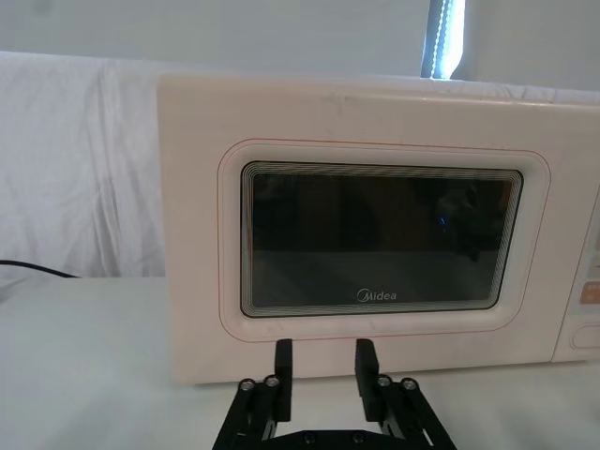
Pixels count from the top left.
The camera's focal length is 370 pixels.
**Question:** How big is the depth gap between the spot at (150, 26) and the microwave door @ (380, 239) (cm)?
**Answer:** Around 44.8 centimeters

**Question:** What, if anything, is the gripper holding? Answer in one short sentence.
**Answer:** The gripper isn't holding anything.

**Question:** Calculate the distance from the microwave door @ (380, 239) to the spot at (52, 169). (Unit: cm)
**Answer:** Around 50.9 centimeters

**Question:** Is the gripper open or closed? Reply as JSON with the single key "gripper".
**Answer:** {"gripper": "open"}

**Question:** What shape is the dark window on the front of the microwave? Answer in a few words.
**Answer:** A wide rectangle

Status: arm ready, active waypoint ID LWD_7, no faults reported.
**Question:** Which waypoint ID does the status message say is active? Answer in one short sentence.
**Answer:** The active waypoint ID is LWD_7.

